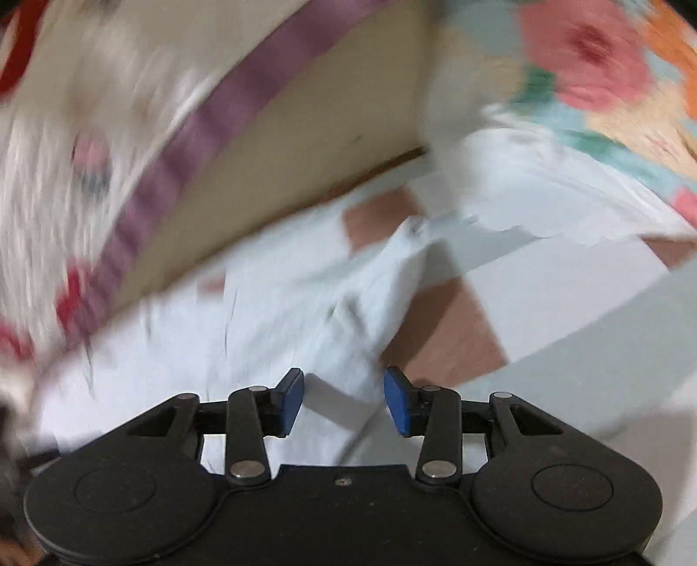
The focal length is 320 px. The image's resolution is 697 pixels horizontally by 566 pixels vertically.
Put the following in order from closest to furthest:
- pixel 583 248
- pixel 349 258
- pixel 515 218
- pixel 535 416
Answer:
pixel 535 416, pixel 583 248, pixel 515 218, pixel 349 258

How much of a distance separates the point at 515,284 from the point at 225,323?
22.7 cm

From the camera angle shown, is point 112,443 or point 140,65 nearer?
point 112,443

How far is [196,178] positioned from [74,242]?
0.199m

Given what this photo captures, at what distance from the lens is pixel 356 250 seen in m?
0.254

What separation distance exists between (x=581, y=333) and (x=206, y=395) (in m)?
0.257

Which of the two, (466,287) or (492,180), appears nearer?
(466,287)

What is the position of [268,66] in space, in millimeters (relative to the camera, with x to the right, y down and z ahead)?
(-58, -183, 200)

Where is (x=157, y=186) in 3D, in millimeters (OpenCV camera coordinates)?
(-182, -112, 267)

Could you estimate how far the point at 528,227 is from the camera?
0.630 feet

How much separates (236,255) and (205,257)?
0.056 meters

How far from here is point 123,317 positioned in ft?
1.283

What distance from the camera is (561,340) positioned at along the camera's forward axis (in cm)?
14.4

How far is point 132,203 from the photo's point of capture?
27.6 centimetres

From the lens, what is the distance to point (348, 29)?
0.576ft

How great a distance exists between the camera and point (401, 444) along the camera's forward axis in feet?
0.467

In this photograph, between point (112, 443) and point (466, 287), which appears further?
point (466, 287)

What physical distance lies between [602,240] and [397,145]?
0.691ft

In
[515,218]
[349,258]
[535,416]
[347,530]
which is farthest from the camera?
[349,258]

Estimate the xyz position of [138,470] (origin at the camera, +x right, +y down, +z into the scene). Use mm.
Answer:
(-41, 34, 49)

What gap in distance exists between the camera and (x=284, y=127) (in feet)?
0.856

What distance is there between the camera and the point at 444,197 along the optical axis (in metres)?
0.246

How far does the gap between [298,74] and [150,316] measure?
31.4 centimetres
